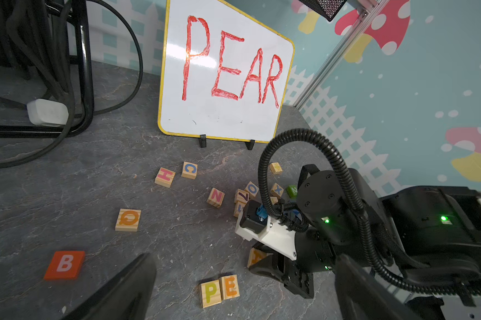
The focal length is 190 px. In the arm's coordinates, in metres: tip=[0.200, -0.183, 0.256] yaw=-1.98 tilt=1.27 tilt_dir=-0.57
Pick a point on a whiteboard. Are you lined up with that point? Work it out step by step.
Whiteboard: pixel (210, 114)
Spot straight below the gripper: (160, 318)
Error right in the image ~ -0.002 m
Error up in the image ~ 0.362 m
Image right, in the arm's axes = (cos(yaw), sin(yaw)) = (cos(-1.98), sin(-1.98)) = (-0.398, -0.917)
Image up, in the arm's axes = (-sin(yaw), cos(yaw)) = (0.917, -0.398)
Move = error right * image right + error up * image up = -0.002 * (-0.398, -0.917) + 0.362 * (0.917, -0.398) = (0.333, -0.142) m
New position = tip + move = (0.200, -0.183) + (0.333, -0.142) = (0.533, -0.325) m
Distance to move = sqrt(0.333**2 + (-0.142)**2) = 0.362 m
Lined up (within 0.02 m)? 0.362 >= 0.02, so no
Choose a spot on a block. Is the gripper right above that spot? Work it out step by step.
Block: pixel (66, 262)
Spot straight below the gripper: (160, 318)
Error right in the image ~ -0.131 m
Error up in the image ~ 0.045 m
Image right, in the arm's axes = (cos(yaw), sin(yaw)) = (cos(-1.98), sin(-1.98)) = (-0.398, -0.917)
Image up, in the arm's axes = (-sin(yaw), cos(yaw)) = (0.917, -0.398)
Move = error right * image right + error up * image up = -0.131 * (-0.398, -0.917) + 0.045 * (0.917, -0.398) = (0.093, 0.102) m
New position = tip + move = (0.200, -0.183) + (0.093, 0.102) = (0.293, -0.081) m
Distance to move = sqrt(0.093**2 + 0.102**2) = 0.138 m
Lined up (within 0.02 m)? 0.138 >= 0.02, so no
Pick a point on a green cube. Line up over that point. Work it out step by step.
Green cube: pixel (291, 188)
Spot straight below the gripper: (160, 318)
Error right in the image ~ 0.269 m
Error up in the image ~ 0.277 m
Image right, in the arm's axes = (cos(yaw), sin(yaw)) = (cos(-1.98), sin(-1.98)) = (-0.398, -0.917)
Image up, in the arm's axes = (-sin(yaw), cos(yaw)) = (0.917, -0.398)
Move = error right * image right + error up * image up = 0.269 * (-0.398, -0.917) + 0.277 * (0.917, -0.398) = (0.147, -0.357) m
New position = tip + move = (0.200, -0.183) + (0.147, -0.357) = (0.347, -0.540) m
Distance to move = sqrt(0.147**2 + (-0.357)**2) = 0.386 m
Lined up before moving (within 0.02 m)? 0.386 >= 0.02, so no
